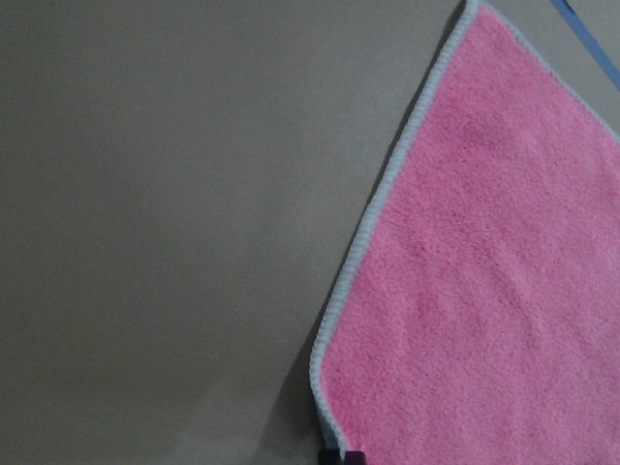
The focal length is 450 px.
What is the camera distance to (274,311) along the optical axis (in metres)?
0.173

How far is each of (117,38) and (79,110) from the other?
0.029 m

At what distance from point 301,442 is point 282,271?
67mm

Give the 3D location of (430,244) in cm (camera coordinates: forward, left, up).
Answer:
(20.0, -5.4, -0.4)

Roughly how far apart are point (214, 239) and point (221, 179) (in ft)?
0.074

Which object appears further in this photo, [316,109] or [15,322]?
[316,109]

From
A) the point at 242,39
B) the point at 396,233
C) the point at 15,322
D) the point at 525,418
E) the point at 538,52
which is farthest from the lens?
the point at 538,52

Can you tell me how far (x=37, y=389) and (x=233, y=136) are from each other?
10.7 centimetres

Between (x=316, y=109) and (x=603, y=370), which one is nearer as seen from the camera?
(x=316, y=109)

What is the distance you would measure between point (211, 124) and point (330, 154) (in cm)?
5.0

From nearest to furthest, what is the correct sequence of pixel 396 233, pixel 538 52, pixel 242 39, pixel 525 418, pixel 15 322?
pixel 15 322
pixel 242 39
pixel 396 233
pixel 525 418
pixel 538 52

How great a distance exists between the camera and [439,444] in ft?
0.644

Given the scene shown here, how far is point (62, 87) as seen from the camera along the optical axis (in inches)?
5.79

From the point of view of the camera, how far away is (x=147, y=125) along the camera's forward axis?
0.516 ft

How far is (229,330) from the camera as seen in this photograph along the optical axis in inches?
6.51

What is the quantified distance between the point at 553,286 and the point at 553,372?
43mm

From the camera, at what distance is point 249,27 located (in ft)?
0.571

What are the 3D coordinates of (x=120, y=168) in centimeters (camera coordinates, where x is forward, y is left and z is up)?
(15.3, 6.5, 2.3)

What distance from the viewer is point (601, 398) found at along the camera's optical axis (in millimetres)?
241

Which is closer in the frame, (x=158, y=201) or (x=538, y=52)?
(x=158, y=201)

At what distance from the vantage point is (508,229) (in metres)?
0.218

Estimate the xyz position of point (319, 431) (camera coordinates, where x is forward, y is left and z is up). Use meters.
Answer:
(0.178, -0.004, -0.078)

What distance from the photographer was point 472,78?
0.217 metres
